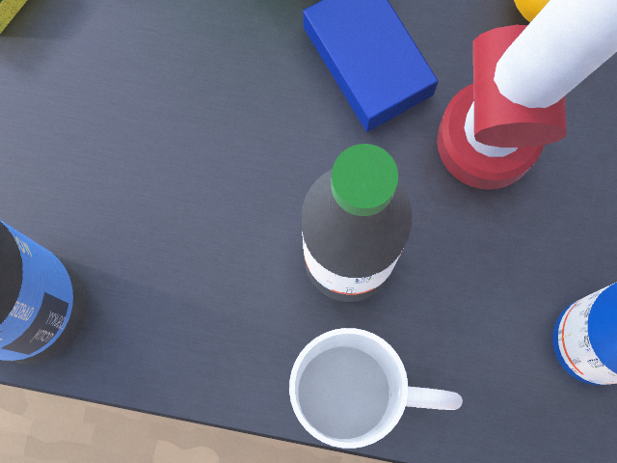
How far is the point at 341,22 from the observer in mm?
675

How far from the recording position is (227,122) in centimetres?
69.6

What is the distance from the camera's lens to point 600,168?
68.8 centimetres

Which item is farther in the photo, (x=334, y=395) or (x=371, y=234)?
(x=334, y=395)

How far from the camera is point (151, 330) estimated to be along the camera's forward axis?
670 mm

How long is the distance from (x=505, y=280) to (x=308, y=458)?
676 millimetres

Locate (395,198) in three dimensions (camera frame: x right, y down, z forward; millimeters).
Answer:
(45, -17, 513)

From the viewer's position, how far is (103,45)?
70.7 cm

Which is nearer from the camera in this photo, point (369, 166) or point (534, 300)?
point (369, 166)

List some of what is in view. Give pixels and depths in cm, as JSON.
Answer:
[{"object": "mug", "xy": [356, 389], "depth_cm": 65.7}, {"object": "bottle", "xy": [355, 224], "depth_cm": 48.4}]

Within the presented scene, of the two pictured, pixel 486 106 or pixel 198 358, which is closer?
pixel 486 106

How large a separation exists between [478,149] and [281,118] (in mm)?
140

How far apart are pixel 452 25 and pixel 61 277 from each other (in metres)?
0.321

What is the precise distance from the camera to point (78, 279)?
0.667 metres

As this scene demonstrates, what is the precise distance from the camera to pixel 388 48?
0.672 meters

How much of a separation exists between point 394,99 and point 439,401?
208mm

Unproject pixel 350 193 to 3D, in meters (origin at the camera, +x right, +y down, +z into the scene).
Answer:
(0.019, -0.017, 0.449)

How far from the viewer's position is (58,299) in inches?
23.54
